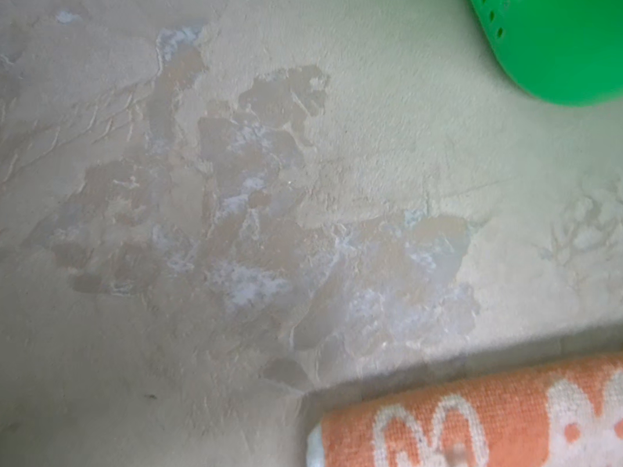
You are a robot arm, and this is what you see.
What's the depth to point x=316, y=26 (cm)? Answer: 17
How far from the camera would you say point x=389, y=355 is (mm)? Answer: 150
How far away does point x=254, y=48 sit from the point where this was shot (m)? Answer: 0.17
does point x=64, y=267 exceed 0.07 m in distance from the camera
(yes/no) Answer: yes
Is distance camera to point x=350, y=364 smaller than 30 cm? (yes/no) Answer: yes
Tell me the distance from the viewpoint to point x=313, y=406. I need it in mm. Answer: 147
